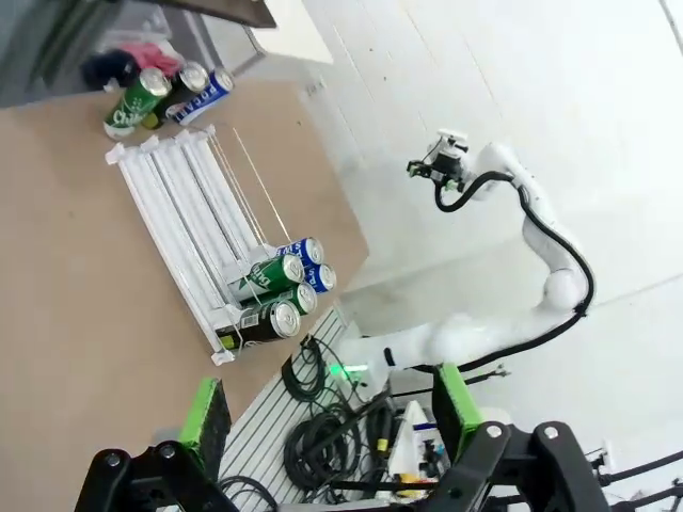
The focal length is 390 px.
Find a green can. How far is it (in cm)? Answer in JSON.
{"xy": [275, 274], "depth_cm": 59.2}
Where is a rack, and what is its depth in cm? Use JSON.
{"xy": [205, 229], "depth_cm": 64.5}
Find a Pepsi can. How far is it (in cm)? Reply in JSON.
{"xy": [219, 88], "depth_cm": 59.4}
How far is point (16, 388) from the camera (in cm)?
31.2
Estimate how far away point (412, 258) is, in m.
2.12
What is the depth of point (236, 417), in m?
0.59
